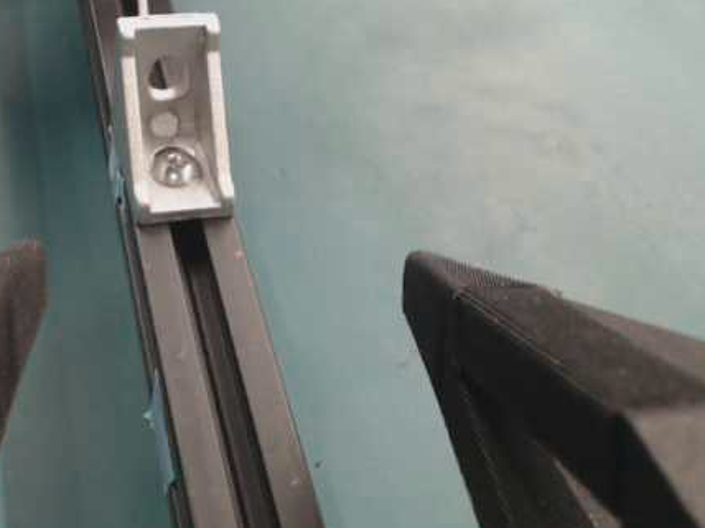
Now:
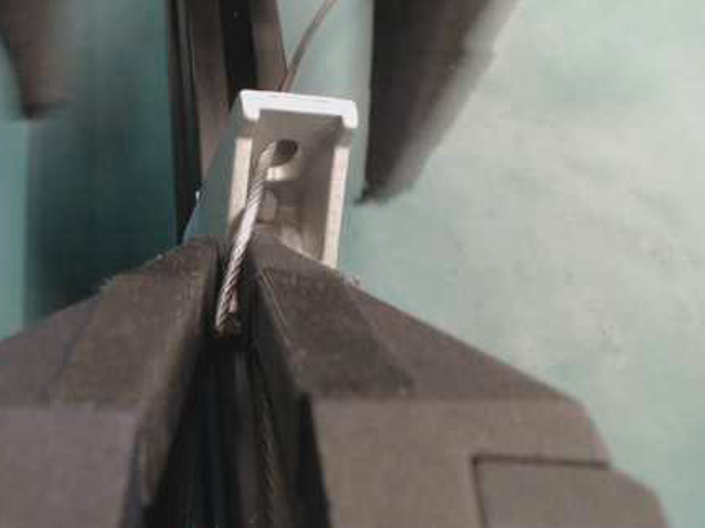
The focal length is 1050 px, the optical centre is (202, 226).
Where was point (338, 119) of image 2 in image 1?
[203, 27]
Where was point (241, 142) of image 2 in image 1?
[125, 60]
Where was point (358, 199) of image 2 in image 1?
[281, 146]
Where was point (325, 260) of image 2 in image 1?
[225, 153]
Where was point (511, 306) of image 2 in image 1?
[432, 209]
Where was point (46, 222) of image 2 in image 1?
[6, 204]
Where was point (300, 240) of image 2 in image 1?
[201, 148]
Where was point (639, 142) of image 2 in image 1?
[535, 64]
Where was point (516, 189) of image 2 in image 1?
[425, 118]
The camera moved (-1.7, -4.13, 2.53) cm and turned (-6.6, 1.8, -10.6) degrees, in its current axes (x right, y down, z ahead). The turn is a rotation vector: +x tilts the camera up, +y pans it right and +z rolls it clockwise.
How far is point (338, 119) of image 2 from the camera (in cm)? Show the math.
In image 1: (203, 27)
Lens distortion: small
Corrected for the turn = (203, 27) rotated by (6.6, -1.8, 10.6) degrees = (219, -100)
Parallax in y = -100 - 119 = -219 px
Pixels from centre = -100 - 226 = -326 px
Depth = (focal length · move down - pixels from centre · move ahead) / parallax = (1050 · (-4.13) - (-326) · 2.53) / (-219) = (-4336.5 - (-824.78)) / (-219) = -3511.72 / (-219) = 16.0 cm
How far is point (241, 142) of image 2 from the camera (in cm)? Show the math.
In image 1: (125, 60)
Lens distortion: small
Corrected for the turn = (125, 60) rotated by (6.6, -1.8, 10.6) degrees = (134, -82)
Parallax in y = -82 - 142 = -224 px
Pixels from centre = -82 - 226 = -308 px
Depth = (focal length · move down - pixels from centre · move ahead) / parallax = (1050 · (-4.13) - (-308) · 2.53) / (-224) = (-4336.5 - (-779.24)) / (-224) = -3557.26 / (-224) = 15.9 cm
